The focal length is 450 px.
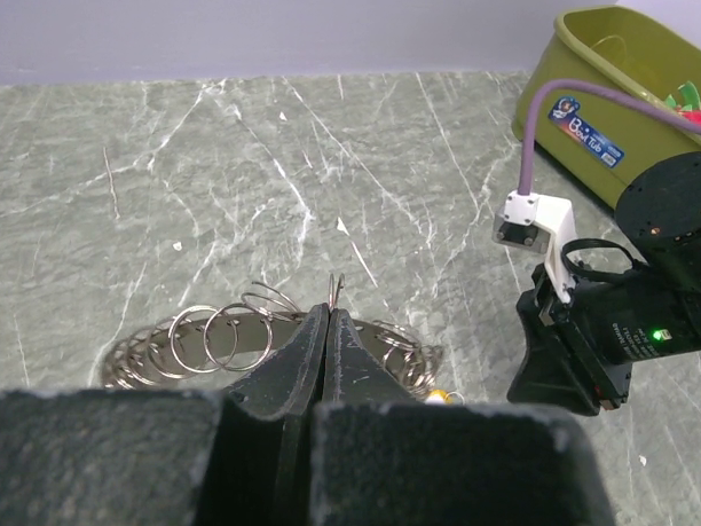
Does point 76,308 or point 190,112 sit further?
point 190,112

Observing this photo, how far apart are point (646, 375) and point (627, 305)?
11.21 inches

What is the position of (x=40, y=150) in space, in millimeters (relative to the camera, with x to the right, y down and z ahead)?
(-327, -118, 468)

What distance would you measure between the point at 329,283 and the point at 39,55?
0.421 meters

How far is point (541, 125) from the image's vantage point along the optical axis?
671mm

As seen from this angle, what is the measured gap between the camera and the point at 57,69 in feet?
1.717

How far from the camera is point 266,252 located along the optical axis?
1.527 ft

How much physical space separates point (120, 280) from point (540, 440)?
0.436 m

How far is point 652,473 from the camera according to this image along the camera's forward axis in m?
0.428

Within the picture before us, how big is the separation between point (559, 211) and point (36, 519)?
0.322m

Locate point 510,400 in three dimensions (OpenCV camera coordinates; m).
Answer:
(0.133, 0.115, 0.373)

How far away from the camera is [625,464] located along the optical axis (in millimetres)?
426

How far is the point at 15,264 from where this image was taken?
390 millimetres

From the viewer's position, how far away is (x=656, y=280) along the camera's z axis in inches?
10.67

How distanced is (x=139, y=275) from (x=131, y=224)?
0.063m

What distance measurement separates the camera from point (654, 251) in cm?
22.7

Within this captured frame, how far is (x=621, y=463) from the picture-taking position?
0.426 meters

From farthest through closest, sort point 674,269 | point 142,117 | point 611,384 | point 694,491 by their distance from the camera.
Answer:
point 142,117, point 694,491, point 611,384, point 674,269

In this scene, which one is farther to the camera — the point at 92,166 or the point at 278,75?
the point at 278,75

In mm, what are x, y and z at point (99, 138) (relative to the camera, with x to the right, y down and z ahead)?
(-282, -140, 498)

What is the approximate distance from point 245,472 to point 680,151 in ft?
2.149

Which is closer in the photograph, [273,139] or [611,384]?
[611,384]

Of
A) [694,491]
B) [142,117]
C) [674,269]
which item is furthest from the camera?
[142,117]
